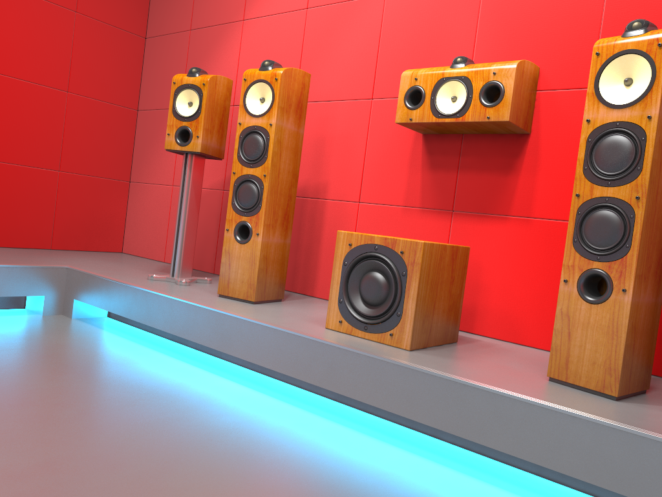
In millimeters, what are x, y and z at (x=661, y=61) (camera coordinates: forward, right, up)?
(1513, 873, 494)

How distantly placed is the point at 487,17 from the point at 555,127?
0.58 metres

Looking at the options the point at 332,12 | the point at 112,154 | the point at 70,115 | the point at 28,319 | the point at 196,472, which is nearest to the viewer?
the point at 196,472

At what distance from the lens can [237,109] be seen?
3.35 m

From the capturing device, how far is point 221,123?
2.89 meters

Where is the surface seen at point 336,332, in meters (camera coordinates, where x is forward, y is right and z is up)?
(2.04, 0.02, -0.30)

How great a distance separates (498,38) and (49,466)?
7.17 ft

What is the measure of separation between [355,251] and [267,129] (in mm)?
748

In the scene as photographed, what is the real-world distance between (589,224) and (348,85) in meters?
1.57

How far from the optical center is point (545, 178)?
2.23 meters

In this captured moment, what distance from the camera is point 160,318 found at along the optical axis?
2417mm

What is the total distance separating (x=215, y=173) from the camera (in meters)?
3.45

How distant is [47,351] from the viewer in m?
2.24

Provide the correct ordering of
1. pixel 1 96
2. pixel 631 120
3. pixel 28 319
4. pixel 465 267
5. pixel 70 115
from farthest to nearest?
pixel 70 115 > pixel 1 96 > pixel 28 319 > pixel 465 267 > pixel 631 120

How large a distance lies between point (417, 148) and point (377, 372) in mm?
1216

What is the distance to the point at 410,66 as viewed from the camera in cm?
263

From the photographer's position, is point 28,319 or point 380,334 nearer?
point 380,334

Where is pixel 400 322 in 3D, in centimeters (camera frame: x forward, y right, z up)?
(189, 23, -24)

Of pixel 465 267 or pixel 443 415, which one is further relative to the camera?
pixel 465 267

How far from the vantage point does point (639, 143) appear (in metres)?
1.54

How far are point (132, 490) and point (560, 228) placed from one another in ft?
5.63

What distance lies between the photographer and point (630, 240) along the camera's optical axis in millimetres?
1541

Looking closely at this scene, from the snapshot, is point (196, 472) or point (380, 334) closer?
point (196, 472)
